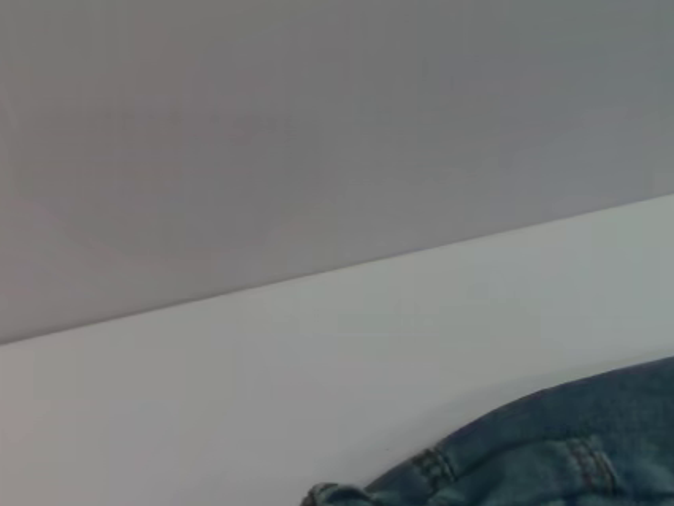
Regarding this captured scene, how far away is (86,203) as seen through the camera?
323 mm

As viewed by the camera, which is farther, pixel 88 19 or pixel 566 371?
pixel 566 371

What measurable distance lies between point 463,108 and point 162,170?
0.11 meters

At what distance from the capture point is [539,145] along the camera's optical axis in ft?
1.24

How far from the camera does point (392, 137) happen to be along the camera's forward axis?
348mm

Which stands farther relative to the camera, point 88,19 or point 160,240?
point 160,240

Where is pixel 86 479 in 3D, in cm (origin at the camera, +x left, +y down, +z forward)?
(8.4, 7.6, 32.1)

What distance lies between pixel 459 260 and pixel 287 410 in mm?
102

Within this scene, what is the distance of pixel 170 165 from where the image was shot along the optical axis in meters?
0.32

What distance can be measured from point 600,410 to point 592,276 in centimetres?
7.5

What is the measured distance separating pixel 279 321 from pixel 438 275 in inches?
2.69

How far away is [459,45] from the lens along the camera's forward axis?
32.7 cm

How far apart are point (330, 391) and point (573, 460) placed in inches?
3.48

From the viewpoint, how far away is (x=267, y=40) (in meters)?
0.30

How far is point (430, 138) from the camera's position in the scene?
35.5 centimetres

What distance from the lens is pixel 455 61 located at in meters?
0.33

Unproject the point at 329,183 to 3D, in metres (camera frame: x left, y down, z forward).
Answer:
(0.003, -0.026, 0.353)

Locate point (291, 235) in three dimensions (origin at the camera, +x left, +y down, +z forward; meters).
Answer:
(0.018, -0.007, 0.367)

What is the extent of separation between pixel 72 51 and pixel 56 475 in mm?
140

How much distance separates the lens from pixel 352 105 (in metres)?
0.33
